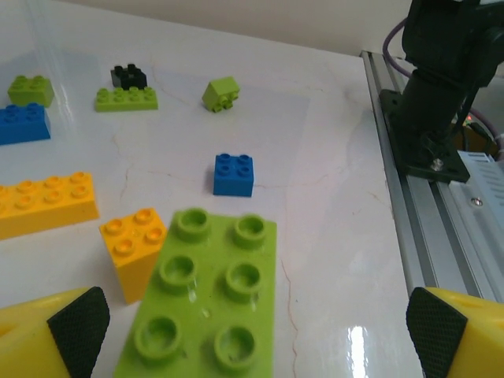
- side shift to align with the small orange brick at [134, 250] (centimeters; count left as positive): +6.3
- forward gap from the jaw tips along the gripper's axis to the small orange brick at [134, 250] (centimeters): 6.0
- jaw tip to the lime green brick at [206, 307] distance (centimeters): 2.7
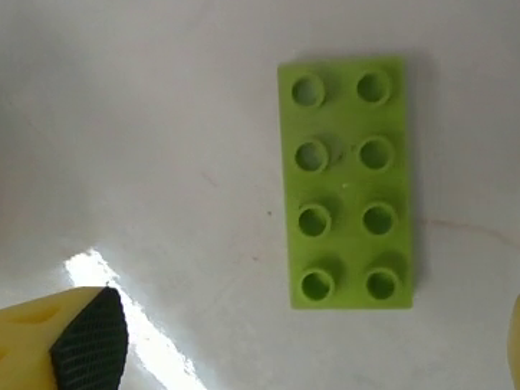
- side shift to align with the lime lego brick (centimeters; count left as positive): -0.8
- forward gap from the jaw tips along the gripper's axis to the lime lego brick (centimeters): 5.1
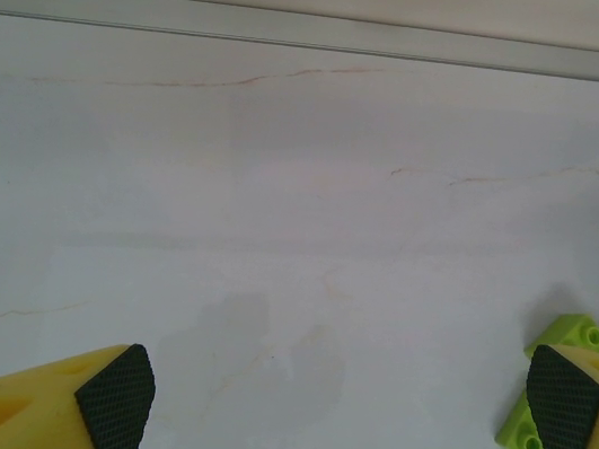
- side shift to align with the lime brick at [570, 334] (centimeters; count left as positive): -11.3
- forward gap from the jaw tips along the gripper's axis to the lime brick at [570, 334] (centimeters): 9.7
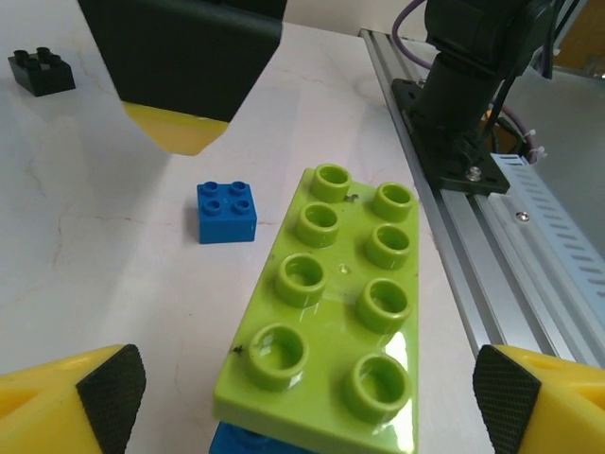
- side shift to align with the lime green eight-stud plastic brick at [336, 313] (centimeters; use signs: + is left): -0.4
